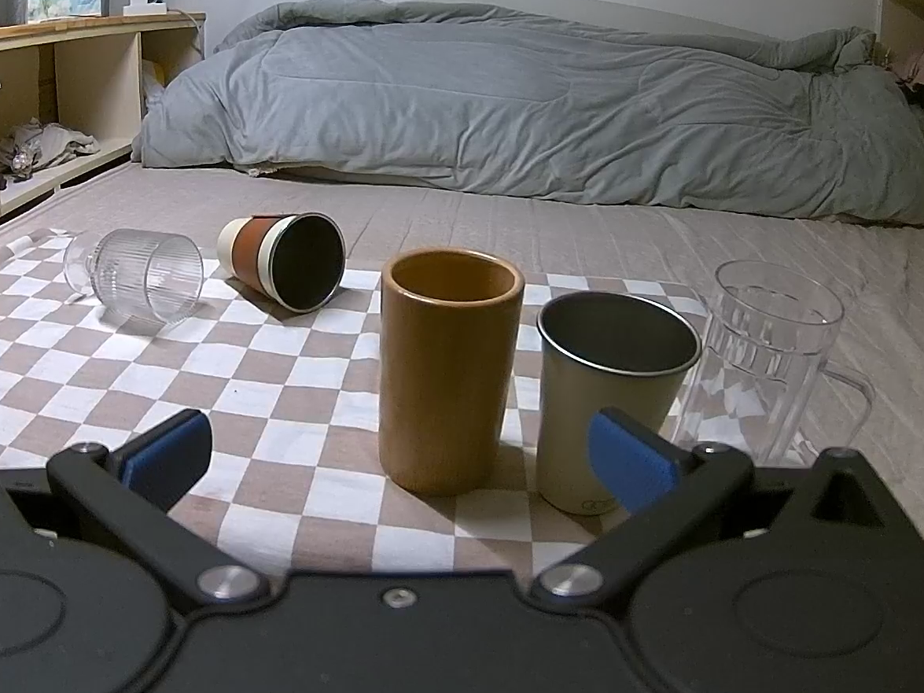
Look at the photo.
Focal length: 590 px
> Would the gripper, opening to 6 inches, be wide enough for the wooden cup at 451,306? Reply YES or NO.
YES.
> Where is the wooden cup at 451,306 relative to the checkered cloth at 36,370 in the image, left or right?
right
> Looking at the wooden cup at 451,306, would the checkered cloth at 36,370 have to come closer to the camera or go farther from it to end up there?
closer
